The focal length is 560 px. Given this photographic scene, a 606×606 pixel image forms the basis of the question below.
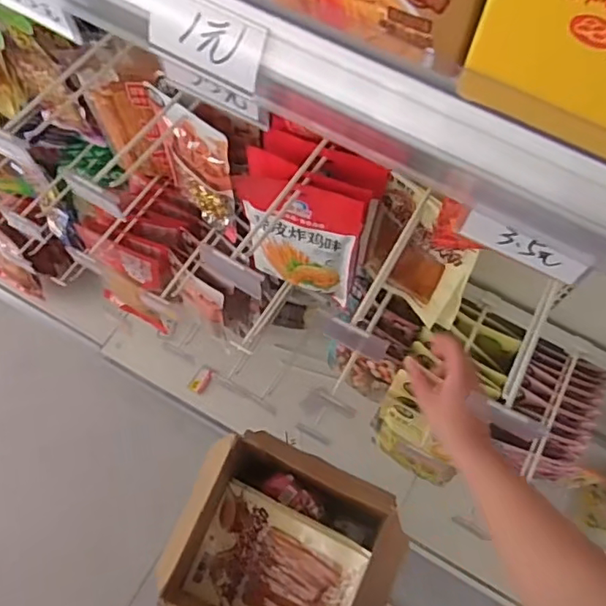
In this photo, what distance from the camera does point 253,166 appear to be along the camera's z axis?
752 millimetres

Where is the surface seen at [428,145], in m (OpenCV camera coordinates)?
(0.064, -0.080, 0.283)

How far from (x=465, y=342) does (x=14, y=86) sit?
3.008ft

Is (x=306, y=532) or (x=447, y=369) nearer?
(x=447, y=369)

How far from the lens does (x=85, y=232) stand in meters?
1.098

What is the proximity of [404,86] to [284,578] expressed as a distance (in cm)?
79.2

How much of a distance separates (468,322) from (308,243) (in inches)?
14.24

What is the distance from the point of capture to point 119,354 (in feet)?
5.329

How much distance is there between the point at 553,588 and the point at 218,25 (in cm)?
54.5

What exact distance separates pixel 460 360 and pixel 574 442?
380 millimetres

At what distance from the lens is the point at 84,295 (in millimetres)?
1602

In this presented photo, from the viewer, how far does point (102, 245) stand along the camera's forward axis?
1039 millimetres

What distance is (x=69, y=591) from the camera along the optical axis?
65.26 inches

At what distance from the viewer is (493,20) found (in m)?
0.228

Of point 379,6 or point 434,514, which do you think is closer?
point 379,6

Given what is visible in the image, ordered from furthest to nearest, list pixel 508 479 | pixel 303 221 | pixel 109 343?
pixel 109 343 → pixel 303 221 → pixel 508 479

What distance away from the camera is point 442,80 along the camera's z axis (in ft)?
0.864

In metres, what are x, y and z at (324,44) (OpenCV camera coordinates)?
(0.011, -0.130, 0.282)

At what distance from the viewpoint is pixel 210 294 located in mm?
1025

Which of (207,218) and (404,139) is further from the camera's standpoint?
(207,218)

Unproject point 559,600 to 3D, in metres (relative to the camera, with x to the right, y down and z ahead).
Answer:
(0.236, 0.273, 0.509)

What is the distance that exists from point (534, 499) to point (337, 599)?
0.370m

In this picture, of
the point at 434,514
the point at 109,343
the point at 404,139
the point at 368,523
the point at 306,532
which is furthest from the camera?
the point at 109,343
